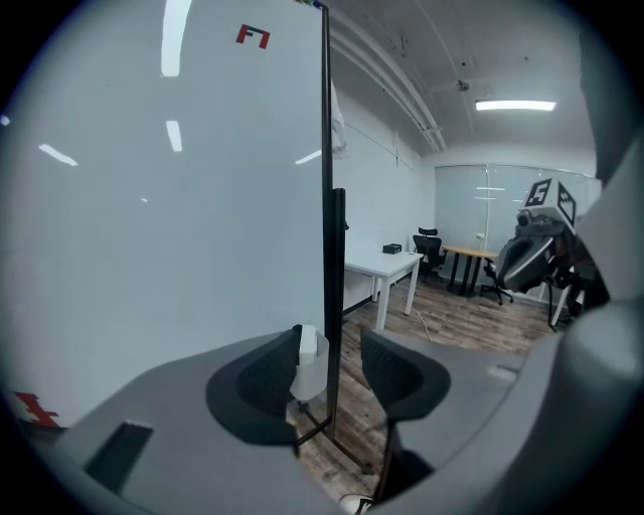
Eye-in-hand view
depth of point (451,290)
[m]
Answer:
roughly 2.30 m
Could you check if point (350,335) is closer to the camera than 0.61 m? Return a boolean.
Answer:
false
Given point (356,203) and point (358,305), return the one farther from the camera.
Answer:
point (358,305)
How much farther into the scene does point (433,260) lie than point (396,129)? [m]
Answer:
roughly 0.59 m
